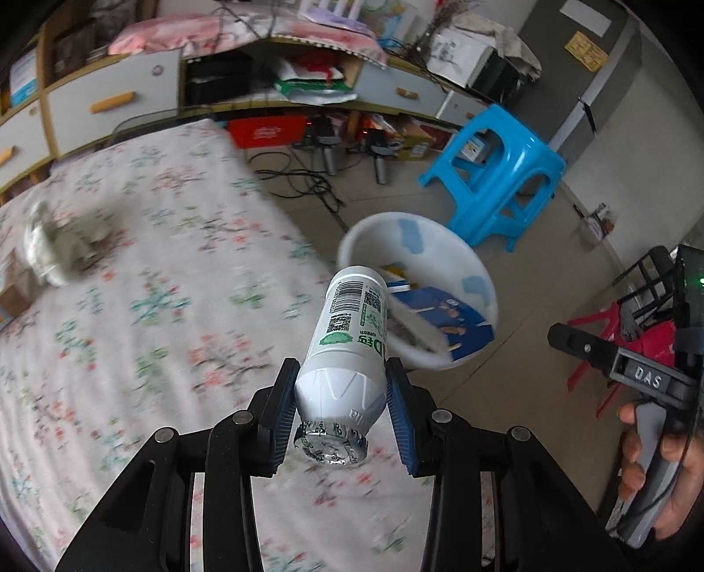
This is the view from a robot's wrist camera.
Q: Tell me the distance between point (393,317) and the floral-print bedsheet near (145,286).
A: Around 20.1 cm
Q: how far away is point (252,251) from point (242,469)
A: Around 17.7 cm
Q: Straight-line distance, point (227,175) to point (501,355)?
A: Around 77.1 cm
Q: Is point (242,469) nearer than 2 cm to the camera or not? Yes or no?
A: No
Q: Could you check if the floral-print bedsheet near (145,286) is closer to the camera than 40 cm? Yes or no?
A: Yes
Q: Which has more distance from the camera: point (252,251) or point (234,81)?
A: Point (234,81)
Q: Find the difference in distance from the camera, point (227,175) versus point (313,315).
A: Around 4.5 cm
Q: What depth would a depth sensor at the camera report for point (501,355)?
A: Around 66.7 cm
